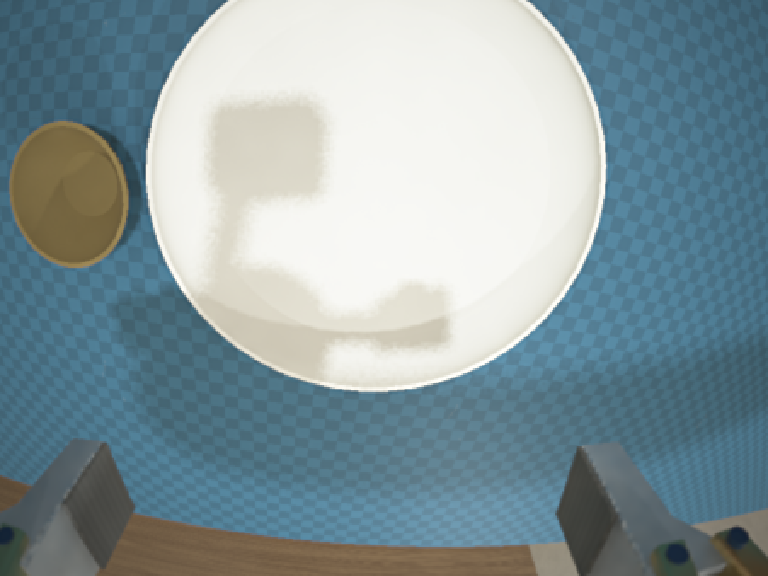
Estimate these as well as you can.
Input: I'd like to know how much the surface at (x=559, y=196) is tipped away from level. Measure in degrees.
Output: 22
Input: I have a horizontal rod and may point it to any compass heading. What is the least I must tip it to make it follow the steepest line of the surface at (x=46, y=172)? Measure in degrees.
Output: 53
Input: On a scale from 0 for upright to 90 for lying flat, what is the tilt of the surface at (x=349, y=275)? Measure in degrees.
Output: 90
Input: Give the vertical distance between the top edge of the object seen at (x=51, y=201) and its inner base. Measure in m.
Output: 0.029
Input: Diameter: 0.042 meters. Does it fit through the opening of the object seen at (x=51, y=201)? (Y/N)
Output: Y
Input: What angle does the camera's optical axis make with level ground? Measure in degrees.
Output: 65
